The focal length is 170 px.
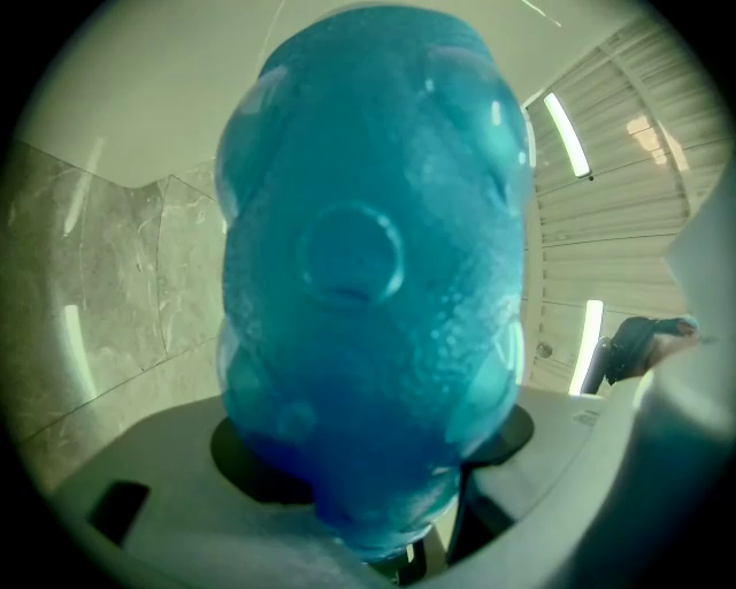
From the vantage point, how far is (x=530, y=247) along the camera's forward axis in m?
1.827

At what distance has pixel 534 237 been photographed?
5.877 feet

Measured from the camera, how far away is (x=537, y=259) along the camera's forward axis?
1806mm

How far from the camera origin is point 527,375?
1.922 m

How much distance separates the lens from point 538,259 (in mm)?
1801

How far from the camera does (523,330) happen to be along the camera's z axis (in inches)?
75.71

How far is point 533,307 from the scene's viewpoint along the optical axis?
6.160ft
